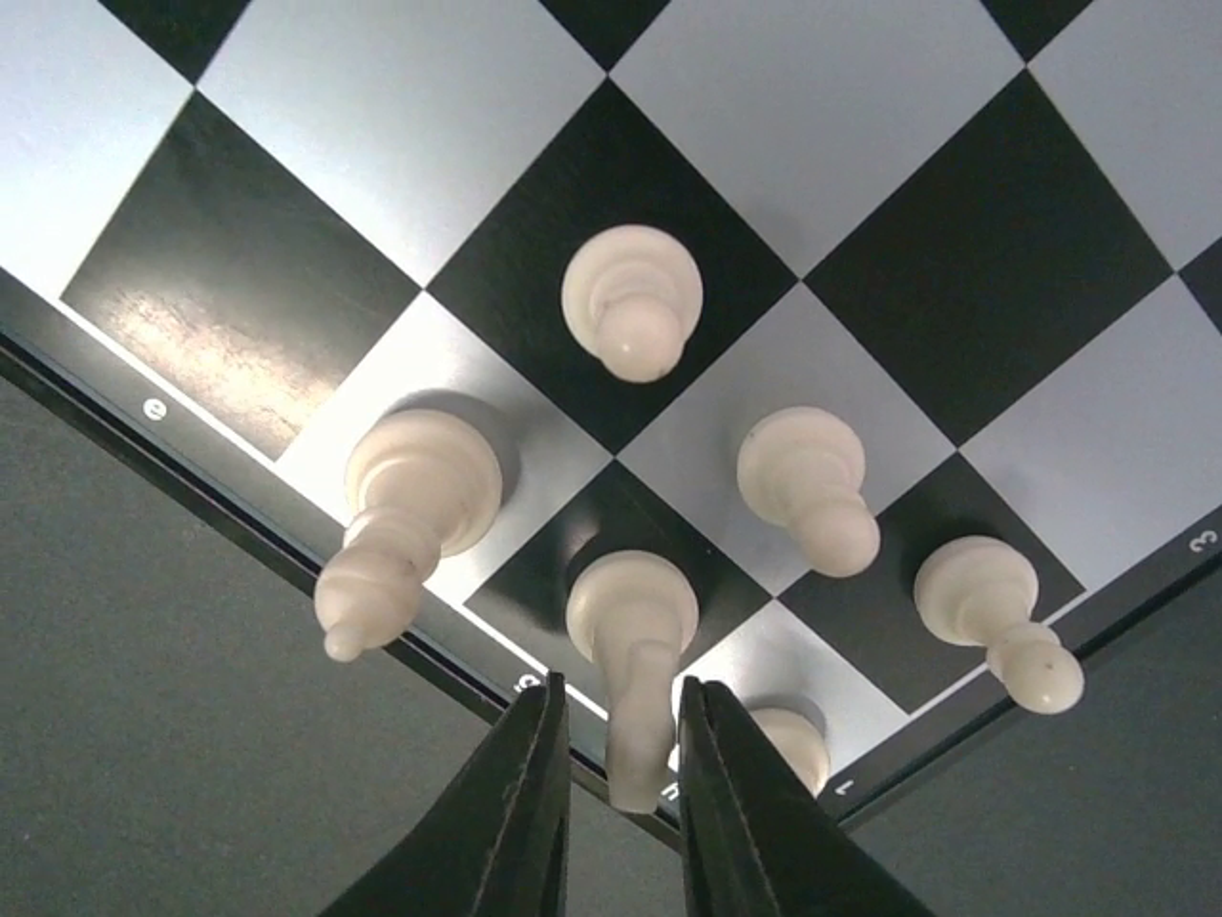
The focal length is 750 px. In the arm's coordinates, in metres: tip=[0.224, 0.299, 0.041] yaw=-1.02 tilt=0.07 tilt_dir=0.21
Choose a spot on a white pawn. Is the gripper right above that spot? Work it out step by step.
White pawn: pixel (978, 587)
Going straight down, the gripper lands at: (624, 720)
Gap right in the picture: about 0.046 m
Gap up in the picture: about 0.014 m
Picture right, in the arm's axes = (cos(yaw), sin(yaw)) = (cos(-1.02), sin(-1.02)) = (0.523, -0.852)
Picture up, in the arm's axes = (-sin(yaw), cos(yaw)) = (0.852, 0.523)
Move = gap right * picture right + gap up * picture up = 0.046 * (0.523, -0.852) + 0.014 * (0.852, 0.523) = (0.036, -0.032) m
Goal = tip + move = (0.224, 0.299) + (0.036, -0.032) = (0.260, 0.267) m
Distance to move = sqrt(0.036^2 + (-0.032)^2) = 0.048 m
Lined up (within 0.02 m)? 0.048 >= 0.02, so no
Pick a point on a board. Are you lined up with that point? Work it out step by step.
Board: pixel (294, 220)
Going straight down, the gripper lands at: (624, 720)
Gap right in the picture: about -0.036 m
Gap up in the picture: about 0.061 m
Picture right, in the arm's axes = (cos(yaw), sin(yaw)) = (cos(-1.02), sin(-1.02)) = (0.523, -0.852)
Picture up, in the arm's axes = (-sin(yaw), cos(yaw)) = (0.852, 0.523)
Move = gap right * picture right + gap up * picture up = -0.036 * (0.523, -0.852) + 0.061 * (0.852, 0.523) = (0.033, 0.063) m
Goal = tip + move = (0.224, 0.299) + (0.033, 0.063) = (0.257, 0.362) m
Distance to move = sqrt(0.033^2 + 0.063^2) = 0.071 m
Lined up (within 0.02 m)? 0.071 >= 0.02, so no
